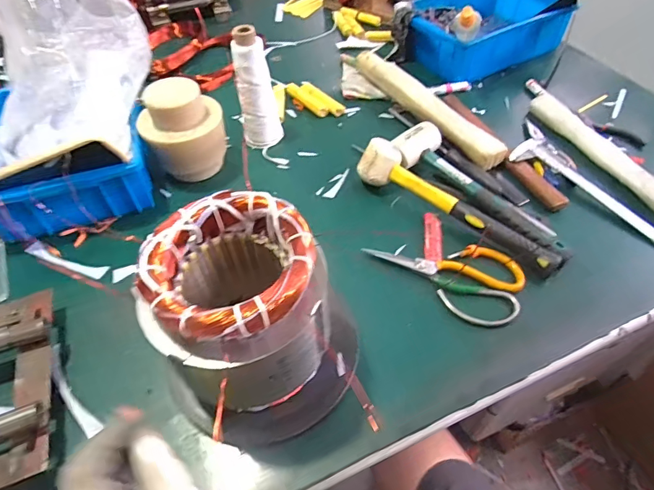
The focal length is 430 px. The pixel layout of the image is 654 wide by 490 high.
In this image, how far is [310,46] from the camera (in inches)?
35.46

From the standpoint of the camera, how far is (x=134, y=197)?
580mm

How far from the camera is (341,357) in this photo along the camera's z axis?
1.449 ft

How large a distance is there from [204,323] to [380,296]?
252mm

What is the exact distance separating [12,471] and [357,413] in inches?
12.06

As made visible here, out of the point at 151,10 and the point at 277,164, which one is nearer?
the point at 277,164

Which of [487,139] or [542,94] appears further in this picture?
[542,94]

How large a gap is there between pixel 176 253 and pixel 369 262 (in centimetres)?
25.7

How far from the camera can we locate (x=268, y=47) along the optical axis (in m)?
0.902

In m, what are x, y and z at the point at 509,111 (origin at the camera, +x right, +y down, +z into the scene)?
(0.313, -0.229, 0.725)

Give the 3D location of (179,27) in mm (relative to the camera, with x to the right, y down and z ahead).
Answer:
(-321, -474, 934)

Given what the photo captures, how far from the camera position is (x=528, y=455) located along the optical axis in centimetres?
107.5

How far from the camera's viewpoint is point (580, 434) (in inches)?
43.61

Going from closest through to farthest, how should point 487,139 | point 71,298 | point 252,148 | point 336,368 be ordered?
point 336,368 < point 71,298 < point 487,139 < point 252,148

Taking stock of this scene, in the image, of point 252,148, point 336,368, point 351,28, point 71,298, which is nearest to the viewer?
point 336,368

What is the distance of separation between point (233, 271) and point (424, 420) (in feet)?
0.796

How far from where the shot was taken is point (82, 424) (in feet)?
1.378

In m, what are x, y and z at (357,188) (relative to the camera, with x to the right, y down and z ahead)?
(0.044, -0.082, 0.615)

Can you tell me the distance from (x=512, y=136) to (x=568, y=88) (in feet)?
0.915

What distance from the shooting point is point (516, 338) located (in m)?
0.455

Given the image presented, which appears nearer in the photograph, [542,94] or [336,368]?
[336,368]

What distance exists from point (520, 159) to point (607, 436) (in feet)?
2.938

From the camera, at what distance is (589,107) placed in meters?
0.743
